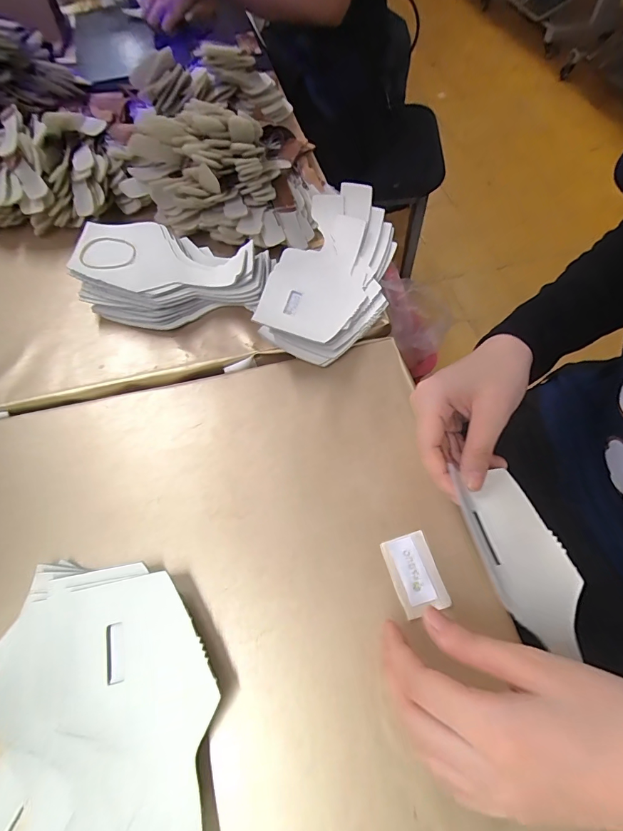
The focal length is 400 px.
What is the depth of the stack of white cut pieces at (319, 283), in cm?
41.7
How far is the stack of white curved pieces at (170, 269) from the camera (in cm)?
41.6
